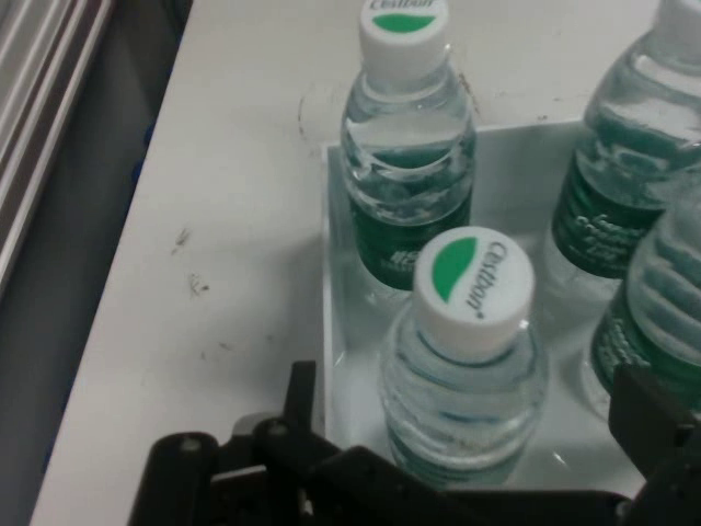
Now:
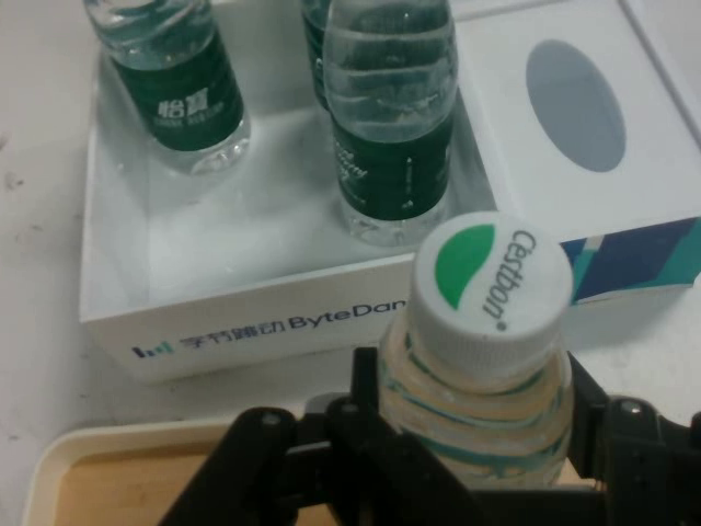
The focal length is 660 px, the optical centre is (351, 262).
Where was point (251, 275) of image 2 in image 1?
hidden
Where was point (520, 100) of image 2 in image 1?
out of view
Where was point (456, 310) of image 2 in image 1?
moved
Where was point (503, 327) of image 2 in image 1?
moved
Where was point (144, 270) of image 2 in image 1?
[345, 420]
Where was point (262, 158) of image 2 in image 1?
hidden
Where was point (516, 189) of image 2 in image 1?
out of view
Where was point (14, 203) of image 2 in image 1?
[199, 312]
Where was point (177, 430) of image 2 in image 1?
out of view
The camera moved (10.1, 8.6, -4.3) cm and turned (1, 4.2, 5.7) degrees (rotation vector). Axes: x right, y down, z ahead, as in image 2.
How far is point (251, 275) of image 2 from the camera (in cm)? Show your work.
Match in image 1: hidden, so can't triangulate
Estimated depth ≈ 38.3 cm
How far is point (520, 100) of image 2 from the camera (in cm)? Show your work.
Match in image 1: out of view, so can't triangulate
Estimated depth ≈ 33.2 cm
